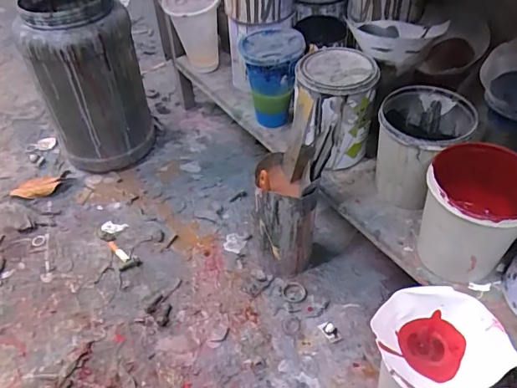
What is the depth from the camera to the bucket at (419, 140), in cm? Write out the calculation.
Edge pixels: (420, 85), (420, 209)
True size parallel to the image plane ≈ 15.9 cm
Apparent size = 209 - 85 = 124 px
Focal length ≈ 470 px
Depth = focal length · true size / apparent size = 470 · 15.9 / 124 = 60.3 cm
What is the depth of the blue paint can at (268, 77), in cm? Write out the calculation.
Edge pixels: (271, 28), (271, 128)
True size parallel to the image plane ≈ 14.8 cm
Apparent size = 128 - 28 = 100 px
Depth = focal length · true size / apparent size = 470 · 14.8 / 100 = 69.6 cm
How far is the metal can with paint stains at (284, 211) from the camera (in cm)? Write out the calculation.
Edge pixels: (282, 152), (283, 276)
True size parallel to the image plane ≈ 17.2 cm
Apparent size = √((283 - 282)² + (276 - 152)²) = 124 px
Depth = focal length · true size / apparent size = 470 · 17.2 / 124 = 65.2 cm
